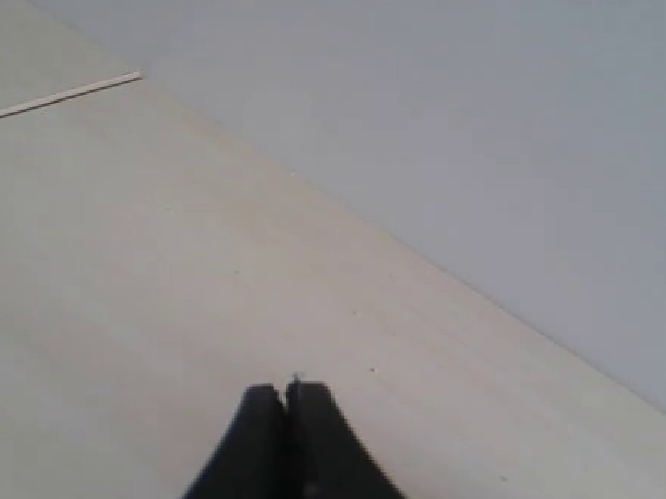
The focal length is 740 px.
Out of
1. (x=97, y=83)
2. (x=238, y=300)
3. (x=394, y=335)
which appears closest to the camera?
(x=238, y=300)

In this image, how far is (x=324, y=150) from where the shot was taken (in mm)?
647

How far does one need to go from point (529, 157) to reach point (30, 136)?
381 millimetres

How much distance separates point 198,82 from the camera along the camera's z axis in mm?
661

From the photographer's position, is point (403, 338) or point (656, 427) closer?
point (403, 338)

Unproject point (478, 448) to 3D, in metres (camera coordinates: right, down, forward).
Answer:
(0.096, 0.132, 0.507)

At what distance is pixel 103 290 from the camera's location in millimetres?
435

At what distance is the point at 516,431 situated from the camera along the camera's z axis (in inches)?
21.44

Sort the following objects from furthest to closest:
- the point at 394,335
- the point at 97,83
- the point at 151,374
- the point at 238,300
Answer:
the point at 97,83
the point at 394,335
the point at 238,300
the point at 151,374

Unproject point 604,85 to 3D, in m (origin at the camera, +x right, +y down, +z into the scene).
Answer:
(0.201, -0.122, 0.570)

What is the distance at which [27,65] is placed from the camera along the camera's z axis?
1.971ft

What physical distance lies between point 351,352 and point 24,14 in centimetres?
44.6

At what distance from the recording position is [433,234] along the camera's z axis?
655 mm

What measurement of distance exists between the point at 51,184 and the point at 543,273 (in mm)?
402

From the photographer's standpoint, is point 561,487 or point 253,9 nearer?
point 561,487

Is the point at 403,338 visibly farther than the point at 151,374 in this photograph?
Yes

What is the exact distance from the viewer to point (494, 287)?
2.171 ft

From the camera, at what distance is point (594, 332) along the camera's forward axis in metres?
0.655

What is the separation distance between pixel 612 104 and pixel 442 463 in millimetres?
296

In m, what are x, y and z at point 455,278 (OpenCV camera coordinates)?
(0.108, 0.025, 0.667)

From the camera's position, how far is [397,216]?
2.151 feet

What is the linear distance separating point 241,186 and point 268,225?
0.050 metres

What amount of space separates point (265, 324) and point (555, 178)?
0.882 feet
